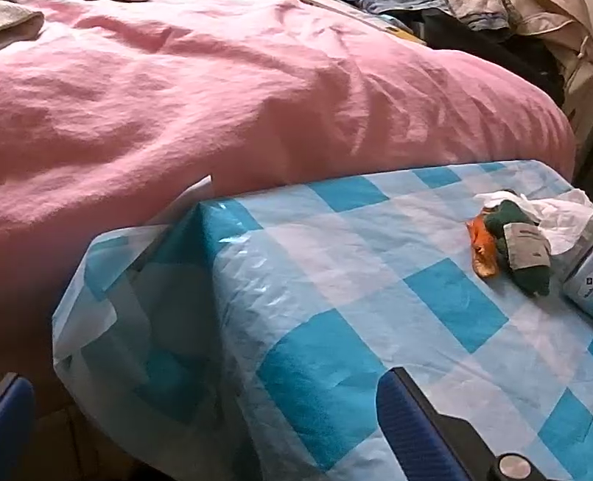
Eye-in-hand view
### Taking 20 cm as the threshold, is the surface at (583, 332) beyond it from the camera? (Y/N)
Y

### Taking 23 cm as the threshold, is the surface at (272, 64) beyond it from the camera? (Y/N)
Y

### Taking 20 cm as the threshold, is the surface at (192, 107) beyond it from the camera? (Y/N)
Y

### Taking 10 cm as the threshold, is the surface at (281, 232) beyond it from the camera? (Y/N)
Y

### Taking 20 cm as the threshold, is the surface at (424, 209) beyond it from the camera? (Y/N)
Y

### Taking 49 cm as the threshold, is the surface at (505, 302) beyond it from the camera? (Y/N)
N

